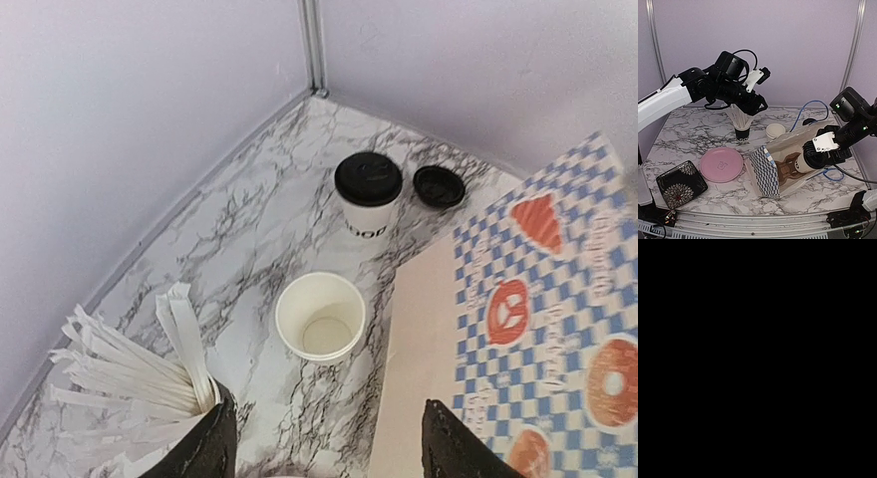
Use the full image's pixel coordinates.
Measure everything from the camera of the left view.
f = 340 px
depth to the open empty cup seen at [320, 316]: 41.9 centimeters.
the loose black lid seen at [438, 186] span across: 8.9 centimeters.
